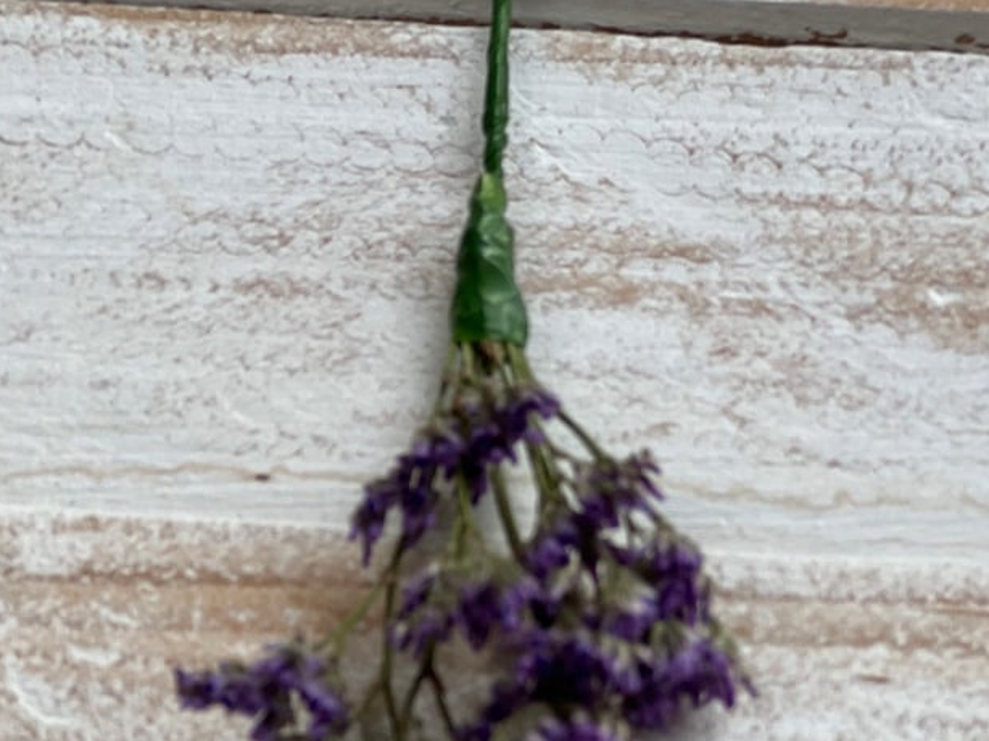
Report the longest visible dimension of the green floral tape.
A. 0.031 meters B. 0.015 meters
B
